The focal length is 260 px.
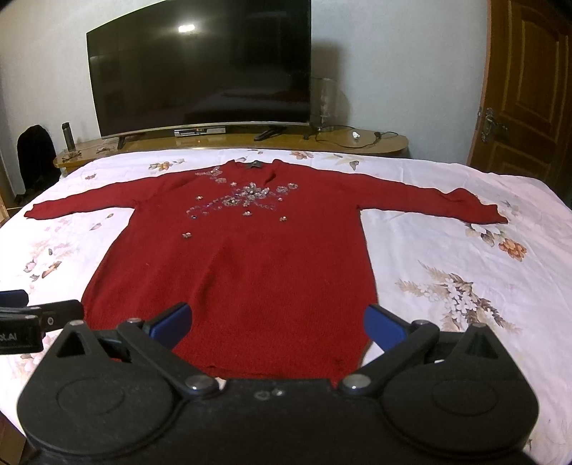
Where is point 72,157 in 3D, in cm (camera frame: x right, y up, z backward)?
(-131.0, 53.9, -122.2)

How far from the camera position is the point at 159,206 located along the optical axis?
19.93 inches

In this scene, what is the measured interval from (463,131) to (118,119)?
1902mm

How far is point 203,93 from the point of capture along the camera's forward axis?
1.02 m

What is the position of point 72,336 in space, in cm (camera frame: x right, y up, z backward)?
(-7.2, -3.2, -6.7)

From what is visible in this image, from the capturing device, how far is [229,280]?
348 millimetres

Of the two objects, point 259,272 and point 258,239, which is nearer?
point 259,272

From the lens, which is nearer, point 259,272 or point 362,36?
point 259,272

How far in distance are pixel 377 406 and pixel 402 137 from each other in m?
1.42

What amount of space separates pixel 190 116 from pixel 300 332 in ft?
3.82

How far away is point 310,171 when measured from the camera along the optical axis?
23.41 inches

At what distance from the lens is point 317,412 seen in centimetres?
4.7

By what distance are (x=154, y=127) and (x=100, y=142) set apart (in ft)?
1.76

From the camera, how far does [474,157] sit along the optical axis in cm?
103.8

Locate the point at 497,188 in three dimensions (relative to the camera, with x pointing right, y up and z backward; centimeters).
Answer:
(61.7, 15.6, -55.8)

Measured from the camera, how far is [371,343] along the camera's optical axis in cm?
25.4

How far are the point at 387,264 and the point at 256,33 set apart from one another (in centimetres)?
103.8

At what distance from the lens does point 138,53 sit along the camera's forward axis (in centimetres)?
88.9

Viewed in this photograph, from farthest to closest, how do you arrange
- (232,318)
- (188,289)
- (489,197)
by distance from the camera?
(489,197), (188,289), (232,318)

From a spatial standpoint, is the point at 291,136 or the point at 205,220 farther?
the point at 291,136

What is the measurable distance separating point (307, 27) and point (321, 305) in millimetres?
1062

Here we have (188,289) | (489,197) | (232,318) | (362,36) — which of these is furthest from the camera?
(362,36)

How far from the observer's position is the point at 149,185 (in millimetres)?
573
